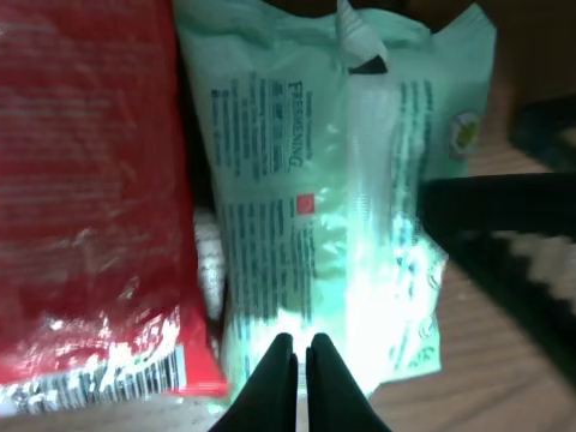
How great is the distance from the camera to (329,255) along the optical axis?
0.103 m

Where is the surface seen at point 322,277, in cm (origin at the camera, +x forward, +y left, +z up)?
(10.5, -0.9, -1.7)

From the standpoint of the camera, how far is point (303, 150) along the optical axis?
0.094 meters

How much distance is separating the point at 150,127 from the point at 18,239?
0.035 metres

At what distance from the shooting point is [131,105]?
0.080m

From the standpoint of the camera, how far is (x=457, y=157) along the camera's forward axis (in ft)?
0.332

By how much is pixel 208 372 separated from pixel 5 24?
93mm

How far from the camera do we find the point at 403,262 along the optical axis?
0.361ft

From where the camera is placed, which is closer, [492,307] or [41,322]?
[41,322]

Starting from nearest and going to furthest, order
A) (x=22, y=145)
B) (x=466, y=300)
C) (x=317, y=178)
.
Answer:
(x=22, y=145)
(x=317, y=178)
(x=466, y=300)

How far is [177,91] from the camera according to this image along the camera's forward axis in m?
0.086

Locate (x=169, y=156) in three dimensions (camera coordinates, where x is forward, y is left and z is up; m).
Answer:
(0.087, 0.026, 0.013)

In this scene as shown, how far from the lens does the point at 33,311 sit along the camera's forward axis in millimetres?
86

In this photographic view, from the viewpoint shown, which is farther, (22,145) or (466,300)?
(466,300)

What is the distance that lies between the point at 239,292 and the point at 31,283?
0.153 feet

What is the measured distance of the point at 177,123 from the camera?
87 millimetres
